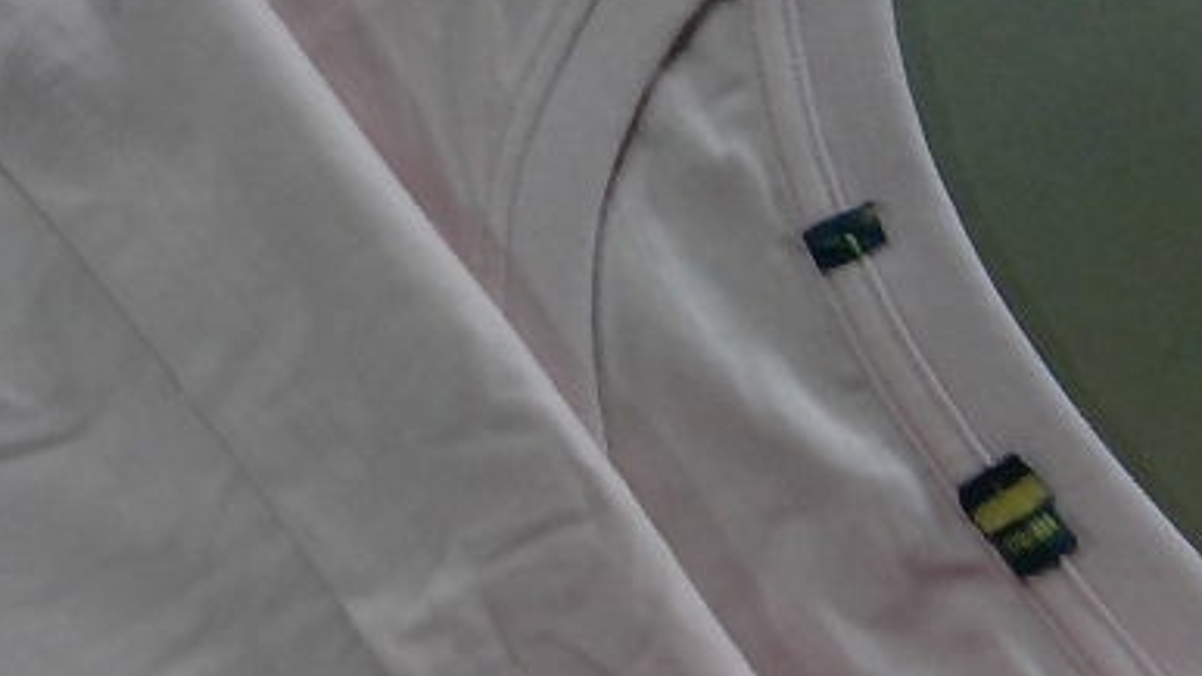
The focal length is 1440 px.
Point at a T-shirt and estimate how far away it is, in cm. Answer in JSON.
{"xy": [256, 369], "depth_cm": 25.8}
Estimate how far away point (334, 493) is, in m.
0.253
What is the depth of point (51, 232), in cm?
27.6
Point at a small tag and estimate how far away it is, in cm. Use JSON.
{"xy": [1004, 499], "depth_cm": 23.0}
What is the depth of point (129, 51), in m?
0.261
